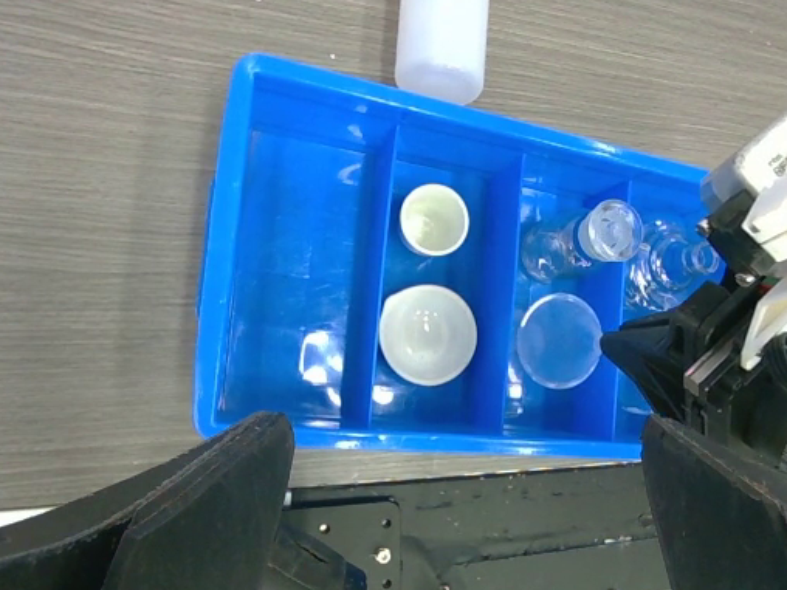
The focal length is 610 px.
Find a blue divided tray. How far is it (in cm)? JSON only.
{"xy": [324, 149], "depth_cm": 39.7}
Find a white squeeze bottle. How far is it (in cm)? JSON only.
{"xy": [443, 10], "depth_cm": 37.7}
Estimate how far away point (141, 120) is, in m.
0.362
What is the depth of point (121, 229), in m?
0.357
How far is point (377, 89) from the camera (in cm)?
32.7
